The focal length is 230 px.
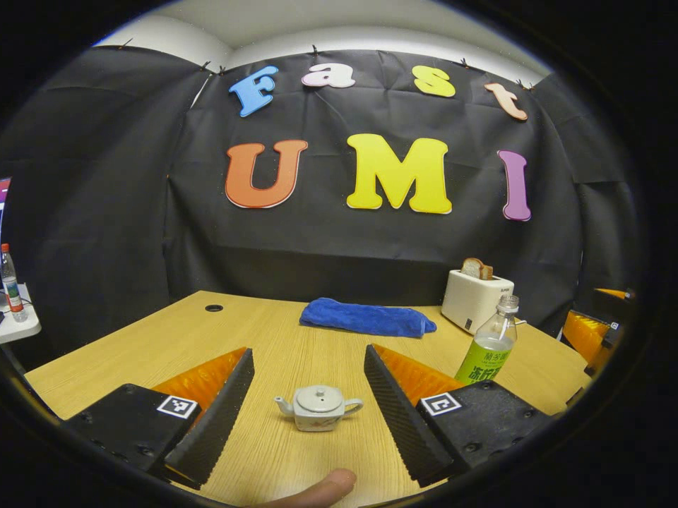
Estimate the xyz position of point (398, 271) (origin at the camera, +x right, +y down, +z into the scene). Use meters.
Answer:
(0.187, 0.062, 0.684)

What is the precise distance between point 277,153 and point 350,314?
0.66 metres

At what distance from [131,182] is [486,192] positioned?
4.199ft

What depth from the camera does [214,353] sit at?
341 mm

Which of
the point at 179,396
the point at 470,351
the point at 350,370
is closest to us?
the point at 179,396

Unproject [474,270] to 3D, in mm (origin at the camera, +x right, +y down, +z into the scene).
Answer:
(376, 48, 542)

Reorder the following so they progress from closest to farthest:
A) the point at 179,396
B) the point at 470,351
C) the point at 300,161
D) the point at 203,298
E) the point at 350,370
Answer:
the point at 179,396 < the point at 470,351 < the point at 350,370 < the point at 203,298 < the point at 300,161

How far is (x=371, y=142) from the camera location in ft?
2.23

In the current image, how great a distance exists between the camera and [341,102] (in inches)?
27.18

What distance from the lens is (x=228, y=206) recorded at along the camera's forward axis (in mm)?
717

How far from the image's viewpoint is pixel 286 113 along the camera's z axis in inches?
28.47

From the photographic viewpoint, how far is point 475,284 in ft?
1.59

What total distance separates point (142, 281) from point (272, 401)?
0.76 m

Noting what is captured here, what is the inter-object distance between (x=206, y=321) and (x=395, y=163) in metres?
0.77

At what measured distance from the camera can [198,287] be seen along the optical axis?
2.373 feet

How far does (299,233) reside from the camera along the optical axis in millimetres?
702

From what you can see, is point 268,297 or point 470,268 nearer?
point 470,268

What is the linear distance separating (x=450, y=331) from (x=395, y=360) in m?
0.49

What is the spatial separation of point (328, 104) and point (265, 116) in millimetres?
258

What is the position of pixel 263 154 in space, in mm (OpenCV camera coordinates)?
(-264, -420, 726)

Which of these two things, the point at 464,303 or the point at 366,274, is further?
the point at 366,274

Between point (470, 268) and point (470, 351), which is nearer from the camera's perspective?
point (470, 351)

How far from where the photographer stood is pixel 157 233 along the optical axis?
0.67m
